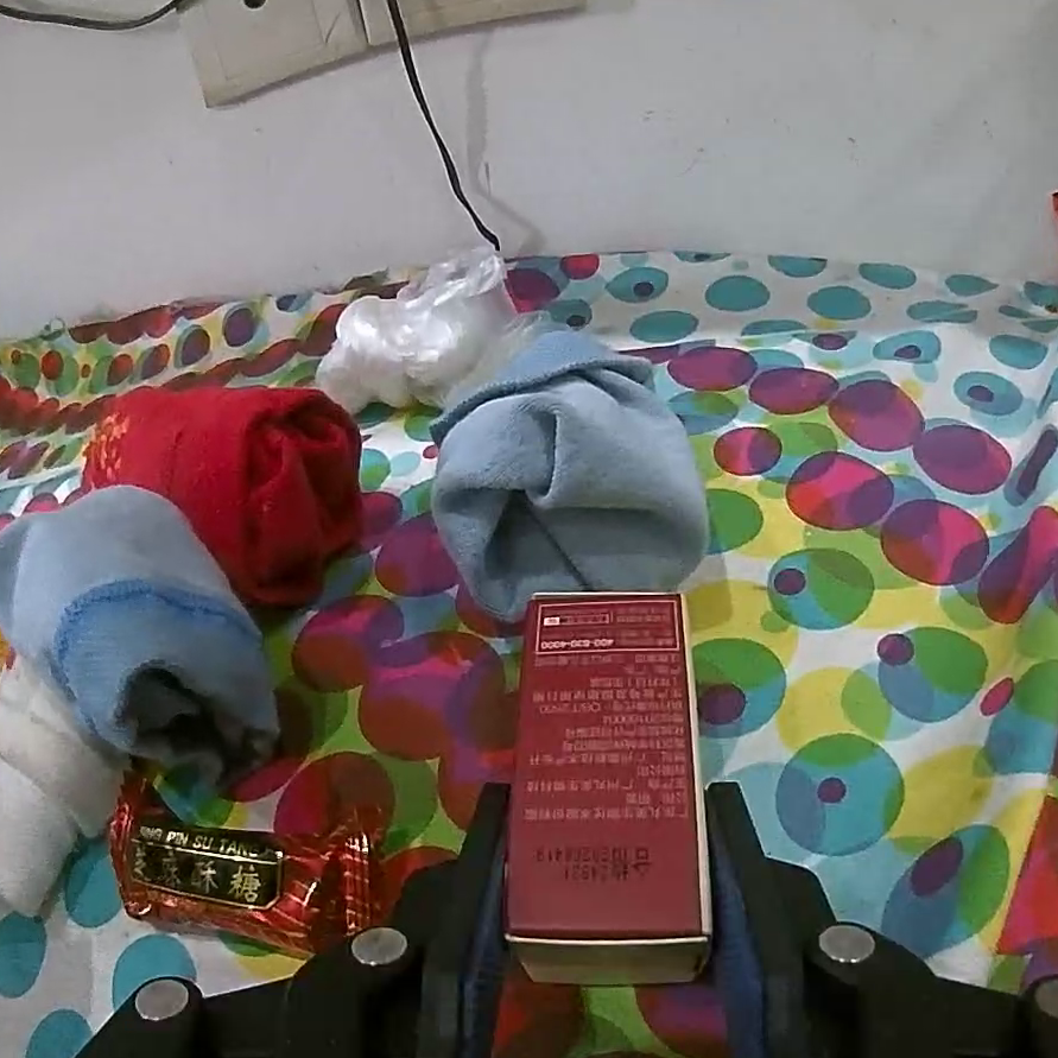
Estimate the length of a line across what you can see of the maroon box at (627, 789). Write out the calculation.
True size ≈ 2.8 cm
Edge pixels: (511, 789), (702, 789)
Apparent size = 702 − 511 = 191 px
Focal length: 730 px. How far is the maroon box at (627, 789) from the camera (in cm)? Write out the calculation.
Depth = focal length × true size / apparent size = 730 × 2.8 / 191 = 10.7 cm
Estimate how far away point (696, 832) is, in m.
0.10
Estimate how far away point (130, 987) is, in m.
0.12
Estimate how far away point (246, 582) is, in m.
0.16
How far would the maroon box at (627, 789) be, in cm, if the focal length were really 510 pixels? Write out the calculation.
Depth = focal length × true size / apparent size = 510 × 2.8 / 191 = 7.5 cm
